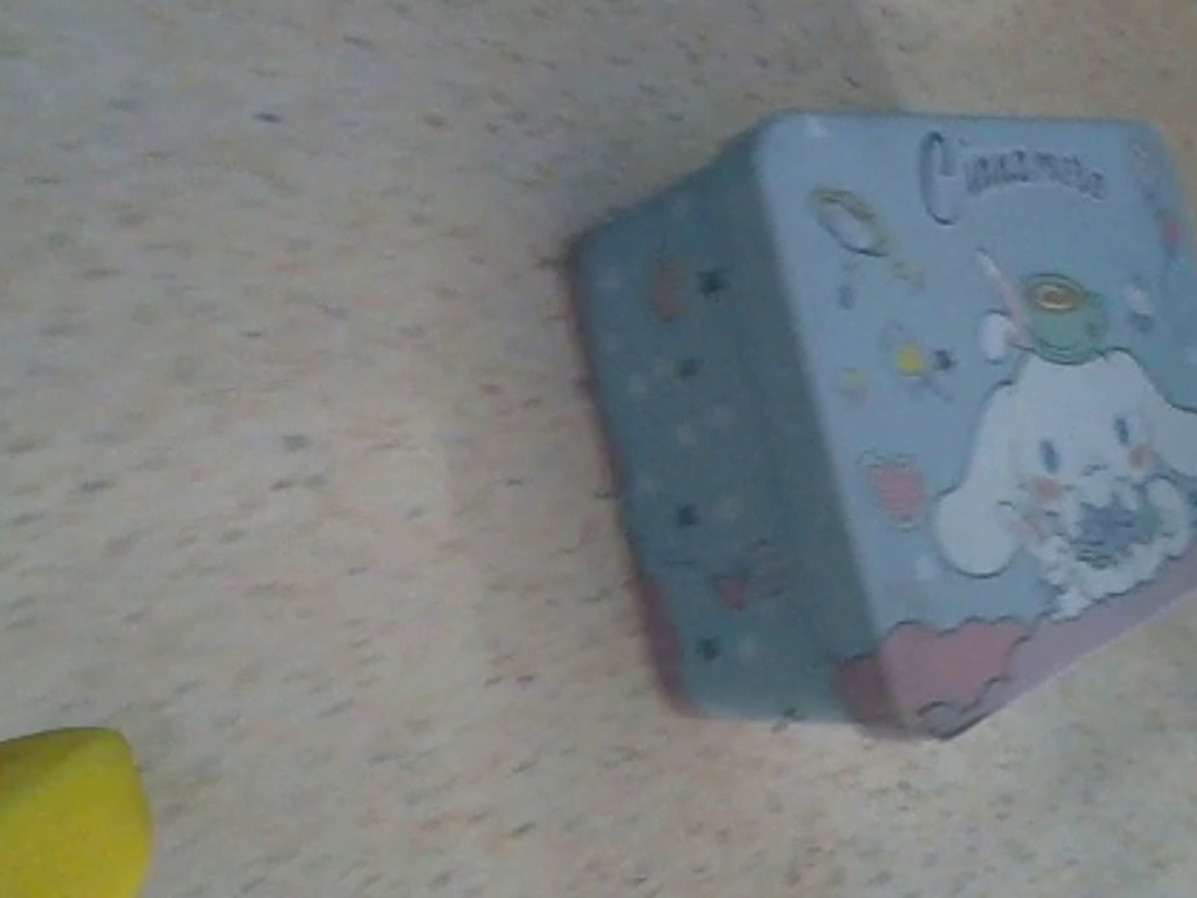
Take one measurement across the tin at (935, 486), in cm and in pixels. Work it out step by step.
Physical size ≈ 12.6 cm
Edges: (845, 116), (991, 711)
Size in pixels = √((991 − 845)² + (711 − 116)²) = 613 px
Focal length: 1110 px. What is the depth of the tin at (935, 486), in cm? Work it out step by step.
Depth = focal length × physical size ÷ size in pixels = 1110 × 12.6 ÷ 613 = 22.8 cm
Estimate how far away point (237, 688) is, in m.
0.21
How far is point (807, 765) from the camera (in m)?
0.29
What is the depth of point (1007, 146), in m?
0.27
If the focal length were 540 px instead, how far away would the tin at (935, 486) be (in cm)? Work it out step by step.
Depth = focal length × physical size ÷ size in pixels = 540 × 12.6 ÷ 613 = 11.1 cm
